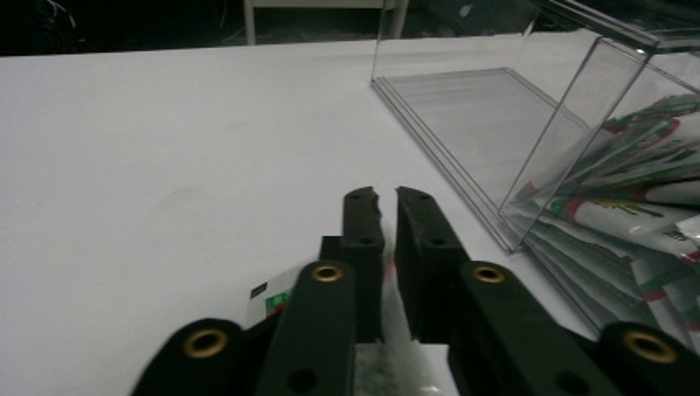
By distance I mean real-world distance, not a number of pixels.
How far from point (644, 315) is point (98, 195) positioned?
0.255m

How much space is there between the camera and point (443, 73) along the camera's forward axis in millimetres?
292

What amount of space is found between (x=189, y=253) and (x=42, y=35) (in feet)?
4.496

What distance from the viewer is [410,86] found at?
10.69 inches

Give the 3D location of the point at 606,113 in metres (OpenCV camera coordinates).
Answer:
(0.090, -0.030, 0.125)

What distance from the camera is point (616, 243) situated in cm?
14.4

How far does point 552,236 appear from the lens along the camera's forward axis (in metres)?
0.173

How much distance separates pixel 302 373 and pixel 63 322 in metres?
0.142

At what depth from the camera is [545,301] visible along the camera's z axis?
17.0 cm

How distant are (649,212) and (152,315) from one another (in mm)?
198

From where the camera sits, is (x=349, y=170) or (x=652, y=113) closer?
(x=652, y=113)

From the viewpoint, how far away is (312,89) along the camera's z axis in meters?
0.286

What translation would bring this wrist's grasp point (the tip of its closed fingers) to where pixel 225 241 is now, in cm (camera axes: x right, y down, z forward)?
(-7.0, 1.4, 6.1)

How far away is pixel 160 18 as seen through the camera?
1.411 metres

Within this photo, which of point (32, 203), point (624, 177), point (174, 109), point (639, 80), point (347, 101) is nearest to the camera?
point (639, 80)

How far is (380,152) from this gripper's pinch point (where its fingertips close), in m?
0.130

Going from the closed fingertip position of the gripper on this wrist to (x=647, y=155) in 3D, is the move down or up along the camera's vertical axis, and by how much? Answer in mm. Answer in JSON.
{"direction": "up", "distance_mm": 23}

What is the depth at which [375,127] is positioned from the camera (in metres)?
0.258

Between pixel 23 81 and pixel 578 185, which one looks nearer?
pixel 578 185

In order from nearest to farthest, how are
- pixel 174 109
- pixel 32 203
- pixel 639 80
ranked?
pixel 639 80
pixel 32 203
pixel 174 109

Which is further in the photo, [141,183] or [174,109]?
[174,109]

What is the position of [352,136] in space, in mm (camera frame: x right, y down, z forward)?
(1, -43, 247)

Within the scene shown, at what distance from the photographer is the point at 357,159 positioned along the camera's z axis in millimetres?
230

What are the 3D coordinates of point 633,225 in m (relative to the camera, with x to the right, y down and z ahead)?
(0.109, 0.010, 0.136)

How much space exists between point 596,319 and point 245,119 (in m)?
0.229

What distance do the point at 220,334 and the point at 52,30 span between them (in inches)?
60.99

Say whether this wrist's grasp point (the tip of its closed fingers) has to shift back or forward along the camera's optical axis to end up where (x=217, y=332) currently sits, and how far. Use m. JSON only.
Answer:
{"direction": "back", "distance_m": 0.055}
